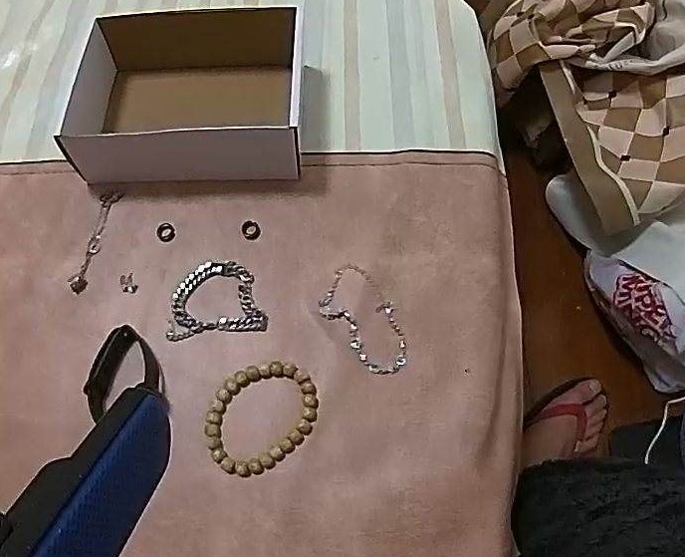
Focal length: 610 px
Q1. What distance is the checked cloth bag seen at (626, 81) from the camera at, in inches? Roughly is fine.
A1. 31 inches

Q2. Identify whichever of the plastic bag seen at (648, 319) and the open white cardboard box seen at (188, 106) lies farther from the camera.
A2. the plastic bag

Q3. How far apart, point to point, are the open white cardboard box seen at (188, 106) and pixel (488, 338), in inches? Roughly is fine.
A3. 12 inches

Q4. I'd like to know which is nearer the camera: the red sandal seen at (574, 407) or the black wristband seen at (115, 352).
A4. the black wristband

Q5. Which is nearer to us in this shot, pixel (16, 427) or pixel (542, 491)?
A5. pixel (16, 427)

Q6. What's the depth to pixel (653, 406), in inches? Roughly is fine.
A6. 32 inches

